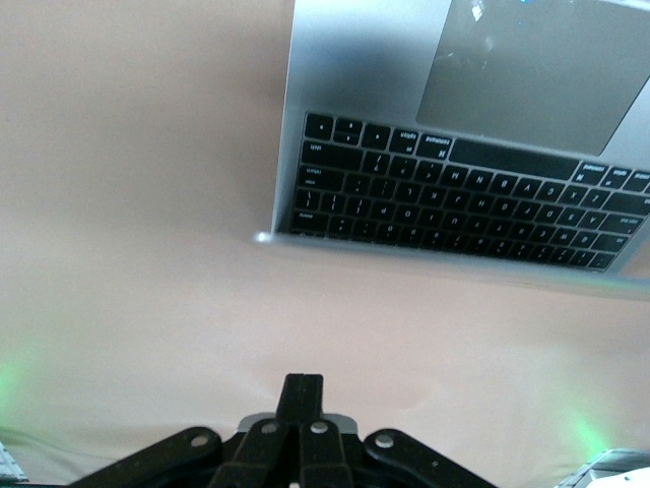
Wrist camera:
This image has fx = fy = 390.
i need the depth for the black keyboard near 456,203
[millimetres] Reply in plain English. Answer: The z-distance from the camera to the black keyboard near 456,203 is 293 millimetres.
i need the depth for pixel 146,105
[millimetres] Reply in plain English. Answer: The z-distance from the camera to pixel 146,105 is 247 millimetres.
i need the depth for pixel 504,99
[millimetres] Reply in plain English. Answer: The z-distance from the camera to pixel 504,99 is 245 millimetres.
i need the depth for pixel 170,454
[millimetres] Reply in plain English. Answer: The z-distance from the camera to pixel 170,454 is 102 millimetres.
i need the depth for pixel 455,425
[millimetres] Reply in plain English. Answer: The z-distance from the camera to pixel 455,425 is 499 millimetres.
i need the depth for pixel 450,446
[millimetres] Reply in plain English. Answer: The z-distance from the camera to pixel 450,446 is 536 millimetres.
